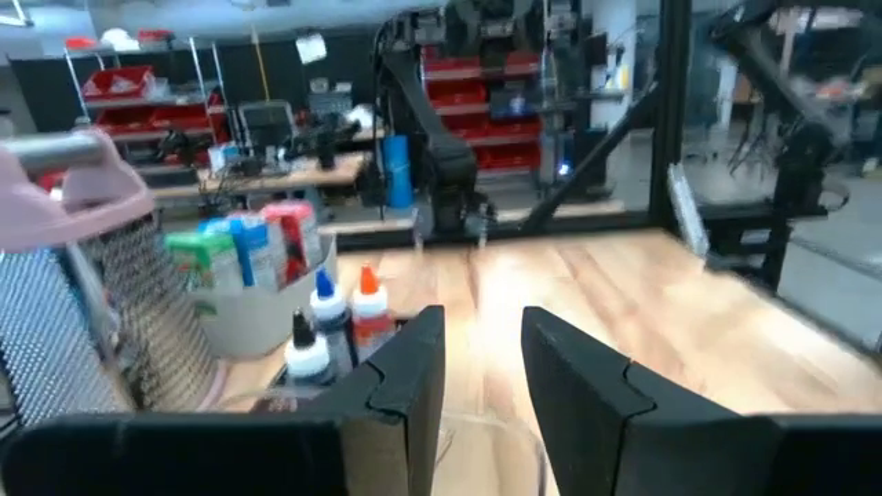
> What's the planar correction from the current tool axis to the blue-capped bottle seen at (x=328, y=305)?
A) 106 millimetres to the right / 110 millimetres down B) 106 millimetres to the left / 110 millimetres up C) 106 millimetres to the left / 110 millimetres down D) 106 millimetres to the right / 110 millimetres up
C)
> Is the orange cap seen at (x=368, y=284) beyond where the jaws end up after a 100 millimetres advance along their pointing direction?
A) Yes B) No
A)
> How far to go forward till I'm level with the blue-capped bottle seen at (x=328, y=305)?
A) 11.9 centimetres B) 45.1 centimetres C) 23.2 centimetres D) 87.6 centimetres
C)
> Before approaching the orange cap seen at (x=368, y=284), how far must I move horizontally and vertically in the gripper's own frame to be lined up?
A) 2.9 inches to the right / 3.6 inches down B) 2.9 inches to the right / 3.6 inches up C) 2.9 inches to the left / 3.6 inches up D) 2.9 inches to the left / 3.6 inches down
D)
